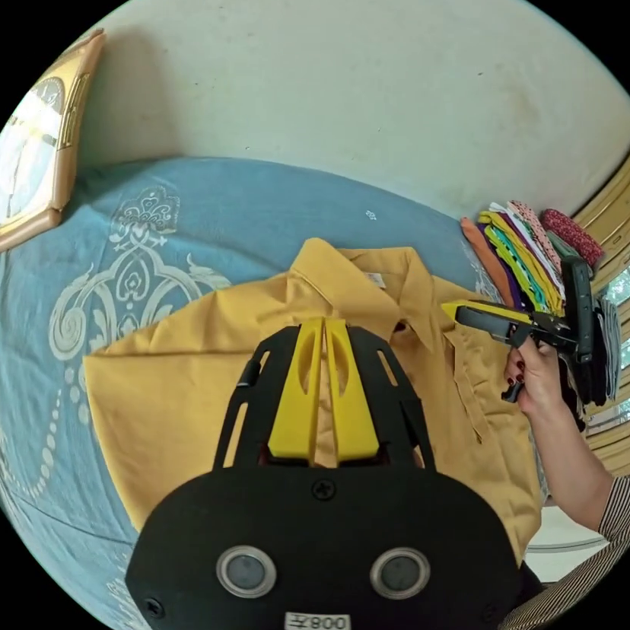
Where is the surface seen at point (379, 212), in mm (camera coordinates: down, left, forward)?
(-289, -178, 547)

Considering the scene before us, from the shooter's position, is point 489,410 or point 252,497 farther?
point 489,410

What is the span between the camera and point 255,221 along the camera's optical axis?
0.373 m

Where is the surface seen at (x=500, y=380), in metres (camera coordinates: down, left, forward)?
(0.164, -0.482, 0.410)

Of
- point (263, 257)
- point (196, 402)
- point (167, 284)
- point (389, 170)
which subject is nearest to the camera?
point (196, 402)

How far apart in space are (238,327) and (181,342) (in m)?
0.076

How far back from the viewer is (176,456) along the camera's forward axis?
0.172 meters

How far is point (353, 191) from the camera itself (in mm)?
555

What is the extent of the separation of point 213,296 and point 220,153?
1.541 feet

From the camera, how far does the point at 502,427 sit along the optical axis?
0.341 m

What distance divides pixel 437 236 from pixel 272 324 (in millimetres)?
655

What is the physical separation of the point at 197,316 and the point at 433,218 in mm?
839

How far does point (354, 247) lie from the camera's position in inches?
17.03

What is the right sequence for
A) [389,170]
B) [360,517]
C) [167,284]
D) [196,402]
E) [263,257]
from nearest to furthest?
[360,517] < [196,402] < [167,284] < [263,257] < [389,170]

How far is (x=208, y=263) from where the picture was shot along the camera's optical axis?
0.304 m

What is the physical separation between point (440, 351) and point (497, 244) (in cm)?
71.3

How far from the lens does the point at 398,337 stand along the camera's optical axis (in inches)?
13.81

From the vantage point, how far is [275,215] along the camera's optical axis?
39.9 centimetres

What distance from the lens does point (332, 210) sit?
0.471m

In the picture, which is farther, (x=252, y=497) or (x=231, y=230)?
(x=231, y=230)

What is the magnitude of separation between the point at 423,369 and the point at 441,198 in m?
0.790

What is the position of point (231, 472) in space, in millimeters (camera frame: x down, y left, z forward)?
(44, 24, 48)
